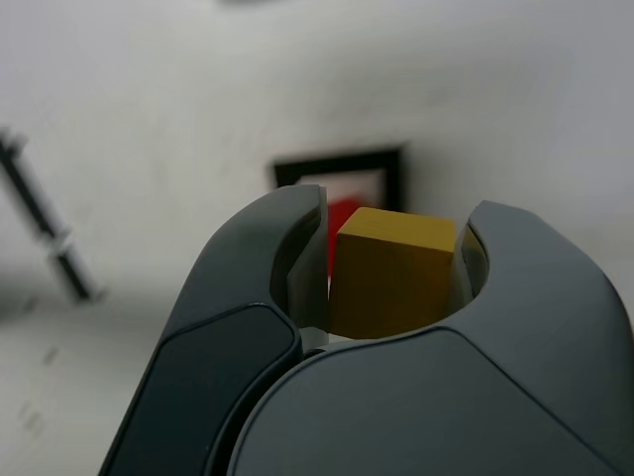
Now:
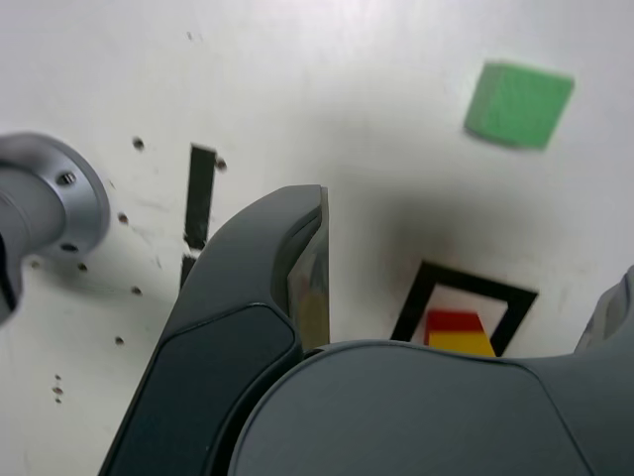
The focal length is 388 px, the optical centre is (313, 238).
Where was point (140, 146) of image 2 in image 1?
out of view
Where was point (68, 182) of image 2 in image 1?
out of view
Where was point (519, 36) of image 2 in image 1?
out of view
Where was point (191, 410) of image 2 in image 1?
on the gripper
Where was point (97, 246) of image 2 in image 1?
out of view
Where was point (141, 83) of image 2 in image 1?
out of view
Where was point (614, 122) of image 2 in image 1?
out of view
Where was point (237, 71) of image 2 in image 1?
out of view
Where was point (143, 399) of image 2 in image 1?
on the gripper
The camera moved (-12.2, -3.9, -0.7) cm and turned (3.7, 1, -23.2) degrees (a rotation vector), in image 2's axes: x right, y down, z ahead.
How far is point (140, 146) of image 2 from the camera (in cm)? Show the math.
Same point in image 1: out of view, so can't triangulate
Depth ≈ 28.9 cm
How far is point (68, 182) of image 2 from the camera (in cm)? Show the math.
Same point in image 1: out of view, so can't triangulate
Depth ≈ 29.2 cm
